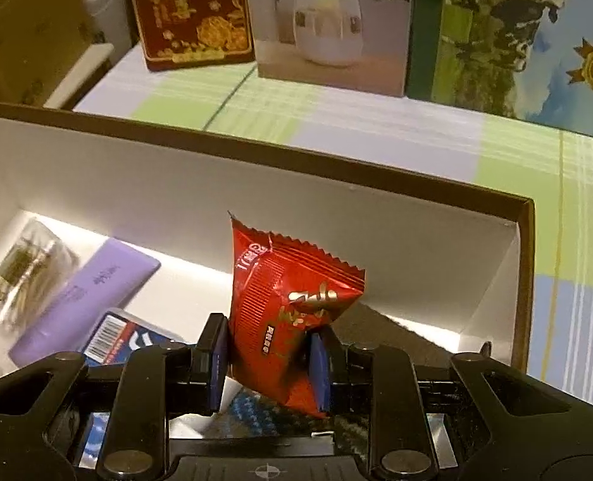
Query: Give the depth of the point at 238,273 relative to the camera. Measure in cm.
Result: 13.6 centimeters or so.
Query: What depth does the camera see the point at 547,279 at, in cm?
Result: Roughly 27.9 centimeters from the viewpoint.
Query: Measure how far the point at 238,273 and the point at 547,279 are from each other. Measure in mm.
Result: 232 millimeters
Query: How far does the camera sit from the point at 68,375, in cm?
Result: 7.9 centimeters, roughly.
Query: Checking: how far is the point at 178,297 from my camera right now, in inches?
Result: About 11.1 inches.
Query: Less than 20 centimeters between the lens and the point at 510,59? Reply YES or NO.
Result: NO
